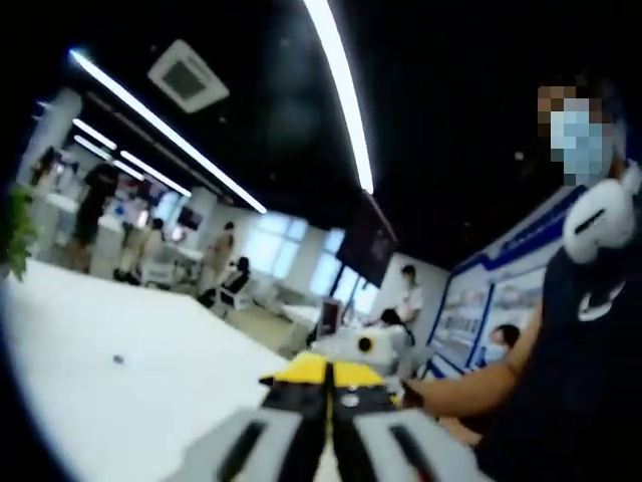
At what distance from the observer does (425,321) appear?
12.301ft

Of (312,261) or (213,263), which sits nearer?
(213,263)

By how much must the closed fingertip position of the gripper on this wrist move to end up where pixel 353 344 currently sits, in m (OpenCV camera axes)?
(0.034, 0.066, 0.149)

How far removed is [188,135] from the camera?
2.77 metres

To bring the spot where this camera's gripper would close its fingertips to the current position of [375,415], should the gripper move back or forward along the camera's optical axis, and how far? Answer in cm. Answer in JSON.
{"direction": "back", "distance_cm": 7.0}

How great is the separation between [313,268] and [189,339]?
405.5 centimetres

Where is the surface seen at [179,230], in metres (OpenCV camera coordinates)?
(-2.507, -0.500, 2.794)

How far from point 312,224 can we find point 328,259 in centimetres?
99.3

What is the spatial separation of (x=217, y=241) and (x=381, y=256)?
2.92 metres

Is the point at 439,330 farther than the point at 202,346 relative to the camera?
Yes

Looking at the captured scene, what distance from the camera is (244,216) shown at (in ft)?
17.50

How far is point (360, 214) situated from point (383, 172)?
2.08 meters

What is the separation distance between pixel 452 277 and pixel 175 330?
14.534 feet

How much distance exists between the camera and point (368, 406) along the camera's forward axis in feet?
0.20

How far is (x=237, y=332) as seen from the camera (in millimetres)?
929

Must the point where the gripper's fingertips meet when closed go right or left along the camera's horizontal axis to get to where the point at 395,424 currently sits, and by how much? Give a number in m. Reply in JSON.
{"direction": "right", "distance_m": 0.023}

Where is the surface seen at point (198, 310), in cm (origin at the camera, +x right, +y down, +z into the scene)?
(-70.6, 26.7, 93.8)

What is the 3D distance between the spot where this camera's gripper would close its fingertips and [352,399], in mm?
60

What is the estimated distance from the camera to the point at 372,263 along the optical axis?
1.13 metres

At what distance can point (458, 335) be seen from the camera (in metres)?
2.35

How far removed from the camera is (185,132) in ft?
8.73

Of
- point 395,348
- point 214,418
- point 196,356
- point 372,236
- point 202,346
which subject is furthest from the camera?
point 372,236

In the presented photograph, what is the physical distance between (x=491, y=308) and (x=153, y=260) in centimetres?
392.5

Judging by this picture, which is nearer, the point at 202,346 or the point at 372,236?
the point at 202,346

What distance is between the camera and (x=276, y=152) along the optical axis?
3002 millimetres

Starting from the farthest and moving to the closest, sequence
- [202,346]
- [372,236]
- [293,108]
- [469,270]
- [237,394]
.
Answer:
1. [469,270]
2. [293,108]
3. [372,236]
4. [202,346]
5. [237,394]

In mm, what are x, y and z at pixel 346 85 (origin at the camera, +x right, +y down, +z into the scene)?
(121, -1316, 1172)
